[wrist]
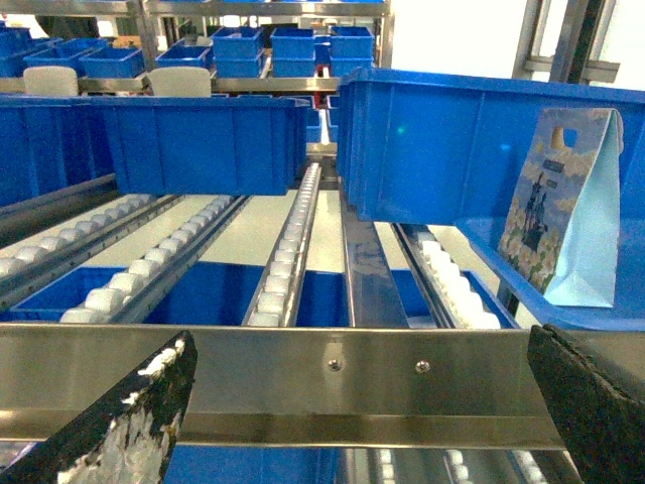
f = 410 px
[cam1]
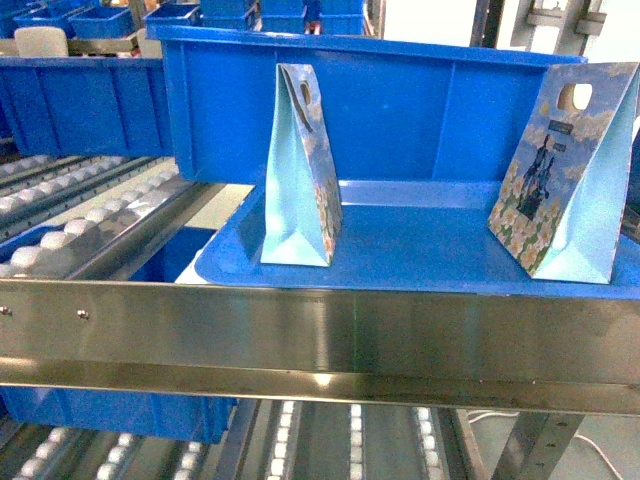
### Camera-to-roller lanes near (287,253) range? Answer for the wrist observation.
Along the camera's viewing axis, the roller lanes near (287,253) are 460 mm out.

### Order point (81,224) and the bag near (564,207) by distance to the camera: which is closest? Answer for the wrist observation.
Between the bag near (564,207) and point (81,224), the nearer to the camera turns out to be the bag near (564,207).

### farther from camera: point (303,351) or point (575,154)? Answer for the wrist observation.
Of point (303,351) and point (575,154), the one with the larger depth is point (575,154).

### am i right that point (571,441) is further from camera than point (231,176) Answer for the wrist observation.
No

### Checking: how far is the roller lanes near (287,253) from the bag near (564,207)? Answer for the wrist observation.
In the real scene, the roller lanes near (287,253) and the bag near (564,207) are separated by 276 mm, point to point.

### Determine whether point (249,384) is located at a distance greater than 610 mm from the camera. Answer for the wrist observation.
No

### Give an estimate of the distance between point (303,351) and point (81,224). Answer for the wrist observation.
The estimated distance from point (81,224) to point (303,351) is 442 mm.

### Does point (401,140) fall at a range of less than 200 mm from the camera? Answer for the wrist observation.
No

